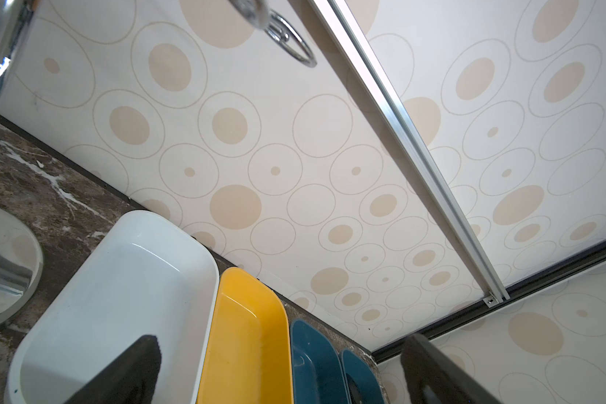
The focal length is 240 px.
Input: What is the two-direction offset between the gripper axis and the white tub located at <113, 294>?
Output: Left by 0.217 m and down by 0.151 m.
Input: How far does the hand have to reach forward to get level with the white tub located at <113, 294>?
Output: 0.177 m.
